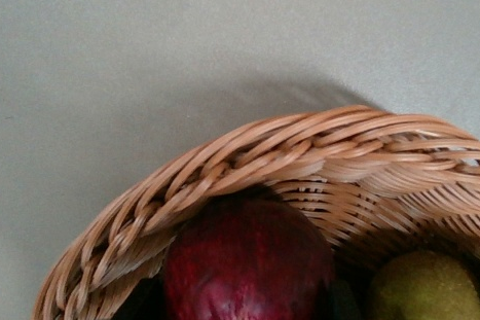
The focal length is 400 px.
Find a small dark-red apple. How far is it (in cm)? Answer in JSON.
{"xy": [245, 306], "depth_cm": 12.0}
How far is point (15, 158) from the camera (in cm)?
18.8
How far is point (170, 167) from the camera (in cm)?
12.8
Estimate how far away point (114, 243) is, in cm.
13.0
